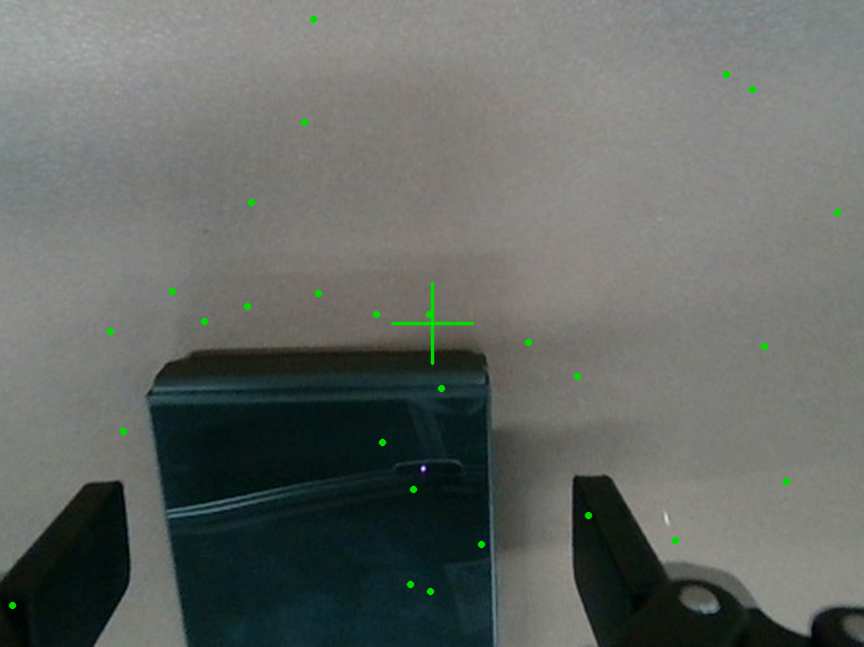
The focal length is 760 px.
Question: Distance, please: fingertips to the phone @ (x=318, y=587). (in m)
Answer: 0.020 m.

